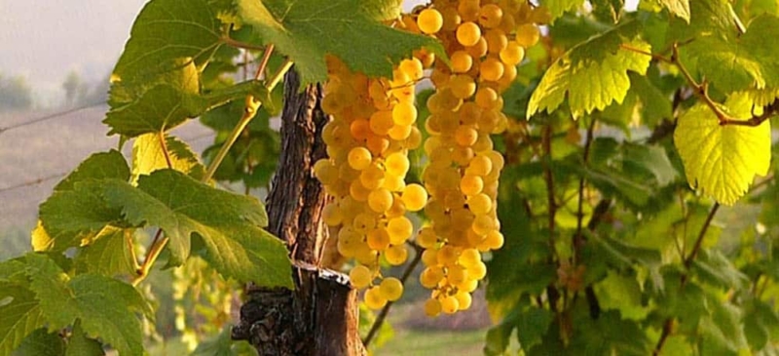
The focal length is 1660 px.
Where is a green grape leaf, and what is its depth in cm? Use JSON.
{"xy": [208, 222], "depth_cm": 115.5}
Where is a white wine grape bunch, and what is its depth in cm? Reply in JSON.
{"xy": [370, 171], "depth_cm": 123.5}
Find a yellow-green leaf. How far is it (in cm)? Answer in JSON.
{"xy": [723, 150], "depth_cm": 150.4}
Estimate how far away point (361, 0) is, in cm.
115.4
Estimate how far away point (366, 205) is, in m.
1.250
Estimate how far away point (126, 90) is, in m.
1.246
